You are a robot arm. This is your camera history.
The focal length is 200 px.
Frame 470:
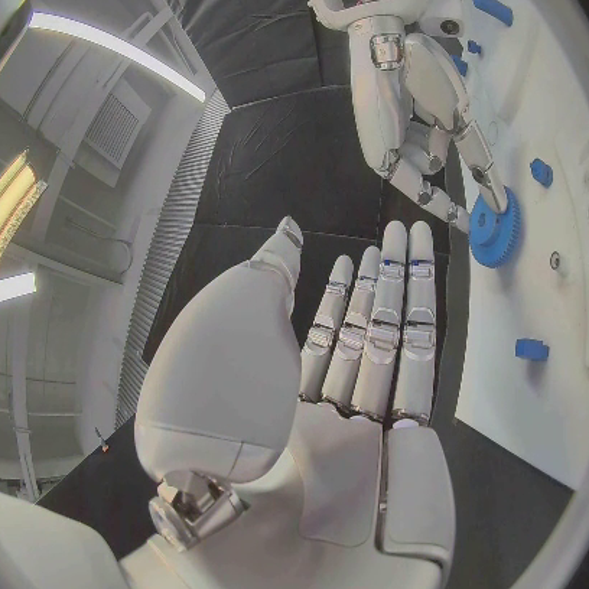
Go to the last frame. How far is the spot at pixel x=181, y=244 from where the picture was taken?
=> 101.7 cm.
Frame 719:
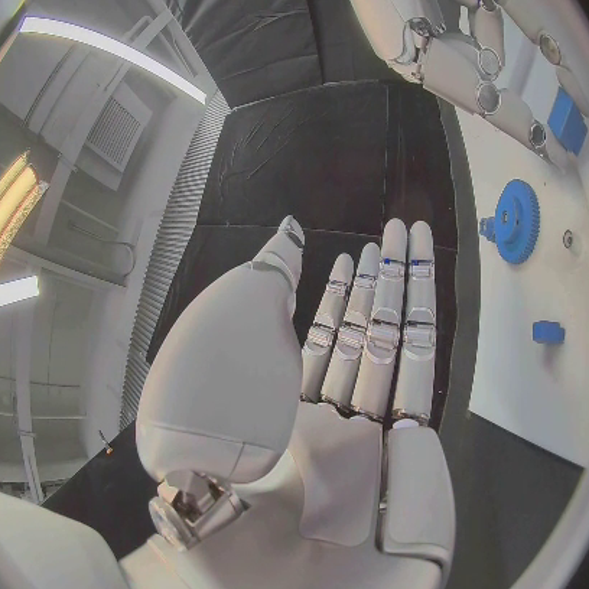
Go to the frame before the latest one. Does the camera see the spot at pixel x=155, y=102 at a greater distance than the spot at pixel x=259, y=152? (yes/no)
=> Yes.
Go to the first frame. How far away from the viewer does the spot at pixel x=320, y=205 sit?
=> 74.3 cm.
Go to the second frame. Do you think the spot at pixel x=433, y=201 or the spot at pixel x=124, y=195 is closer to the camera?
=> The spot at pixel x=433, y=201.
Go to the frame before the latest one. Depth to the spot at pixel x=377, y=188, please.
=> 67.5 cm.
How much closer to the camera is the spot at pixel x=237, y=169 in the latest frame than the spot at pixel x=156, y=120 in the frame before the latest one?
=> 28.7 cm.
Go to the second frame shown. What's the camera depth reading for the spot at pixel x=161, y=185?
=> 123.0 cm.
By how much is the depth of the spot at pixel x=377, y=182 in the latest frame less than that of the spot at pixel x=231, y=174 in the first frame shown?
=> 26.8 cm.
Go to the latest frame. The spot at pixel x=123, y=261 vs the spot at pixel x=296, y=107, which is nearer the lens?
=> The spot at pixel x=296, y=107.
